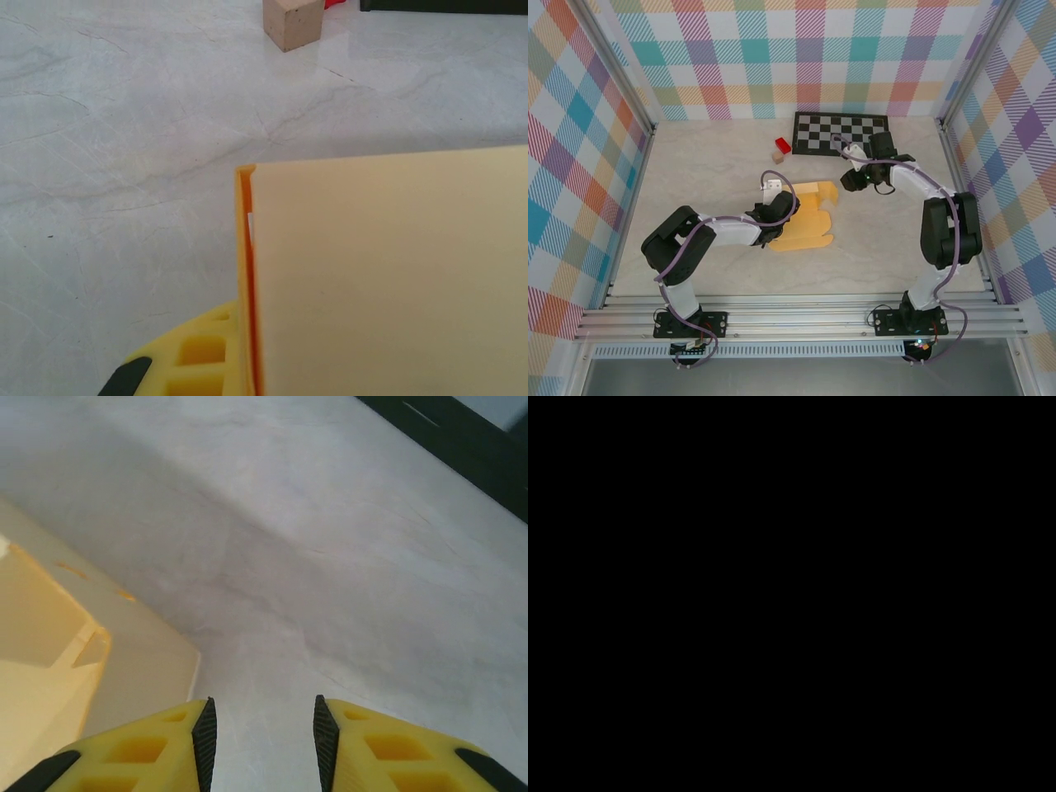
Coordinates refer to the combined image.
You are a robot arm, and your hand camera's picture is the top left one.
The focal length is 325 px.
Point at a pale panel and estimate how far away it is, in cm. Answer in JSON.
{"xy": [387, 272], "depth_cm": 4.6}
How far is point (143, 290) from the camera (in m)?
0.148
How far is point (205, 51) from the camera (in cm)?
22.6
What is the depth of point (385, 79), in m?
0.205
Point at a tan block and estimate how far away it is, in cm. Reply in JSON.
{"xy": [291, 20], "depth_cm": 20.2}
